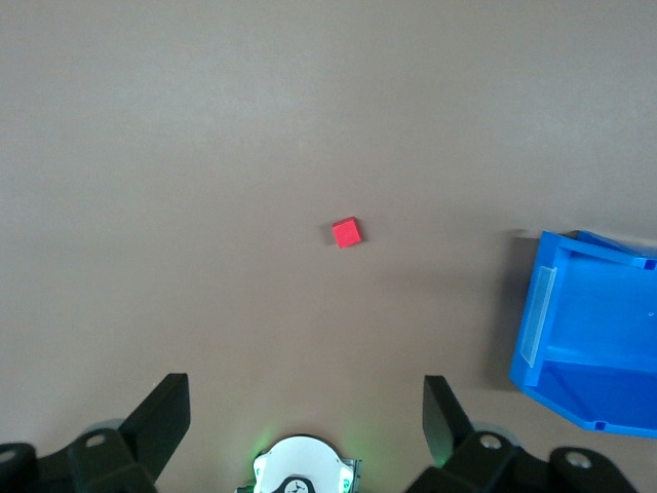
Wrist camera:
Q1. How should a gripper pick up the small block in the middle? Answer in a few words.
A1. Pinch it gently by opposite sides

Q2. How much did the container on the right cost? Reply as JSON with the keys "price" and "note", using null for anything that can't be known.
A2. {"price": null, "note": "The photo doesn't show what the container cost."}

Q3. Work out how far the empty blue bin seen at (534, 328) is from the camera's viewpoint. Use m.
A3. 0.585 metres

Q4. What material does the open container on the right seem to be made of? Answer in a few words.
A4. Smooth, hard plastic

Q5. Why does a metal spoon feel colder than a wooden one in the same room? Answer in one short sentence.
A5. Metal conducts heat away from your hand faster than wood does.

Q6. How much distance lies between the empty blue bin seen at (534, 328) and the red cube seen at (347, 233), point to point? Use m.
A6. 0.310 metres

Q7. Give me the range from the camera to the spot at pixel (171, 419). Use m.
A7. 0.136 metres

